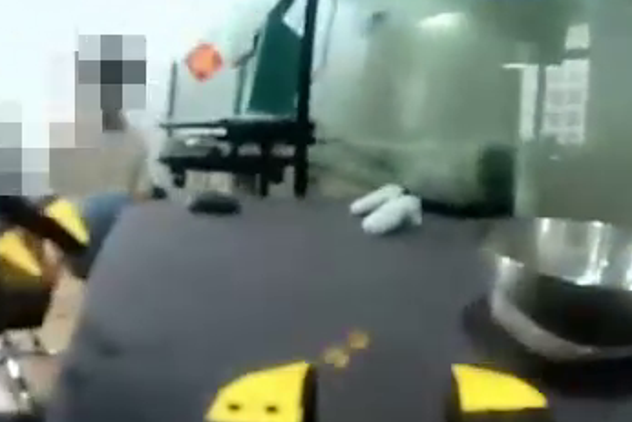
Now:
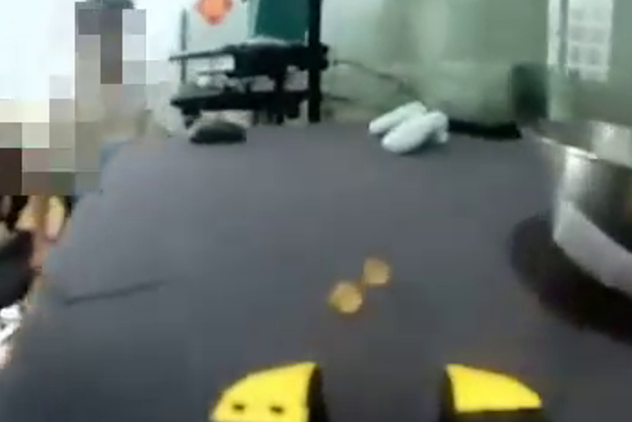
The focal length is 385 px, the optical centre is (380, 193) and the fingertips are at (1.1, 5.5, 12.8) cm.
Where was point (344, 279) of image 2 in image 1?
[334, 346]
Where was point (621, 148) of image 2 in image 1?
[557, 241]
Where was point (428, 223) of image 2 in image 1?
[400, 301]
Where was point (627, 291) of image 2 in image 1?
[546, 355]
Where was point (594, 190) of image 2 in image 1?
[518, 288]
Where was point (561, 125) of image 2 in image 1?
[511, 223]
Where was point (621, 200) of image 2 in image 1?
[537, 295]
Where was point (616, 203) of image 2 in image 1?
[533, 297]
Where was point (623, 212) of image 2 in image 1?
[539, 303]
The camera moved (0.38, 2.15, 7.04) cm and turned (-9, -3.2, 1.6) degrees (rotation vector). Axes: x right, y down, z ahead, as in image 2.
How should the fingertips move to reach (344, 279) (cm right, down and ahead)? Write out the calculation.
In image 1: (334, 346)
Lens distortion: too large to triangulate
Depth ≈ 22.3 cm
Right of the camera ≈ -2.2 cm
Down from the camera ≈ 5.1 cm
Offset = (right, down, depth) - fingertips = (-2.2, 5.1, 22.3) - (1.1, 5.5, 12.8) = (-3.3, -0.4, 9.5) cm
Between the fingers? no
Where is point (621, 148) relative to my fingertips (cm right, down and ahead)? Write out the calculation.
In image 1: (557, 241)
Lens distortion: too large to triangulate
Depth ≈ 26.0 cm
Right of the camera ≈ 19.1 cm
Down from the camera ≈ -3.5 cm
Offset = (right, down, depth) - fingertips = (19.1, -3.5, 26.0) - (1.1, 5.5, 12.8) = (18.0, -9.0, 13.2) cm
Between the fingers? no
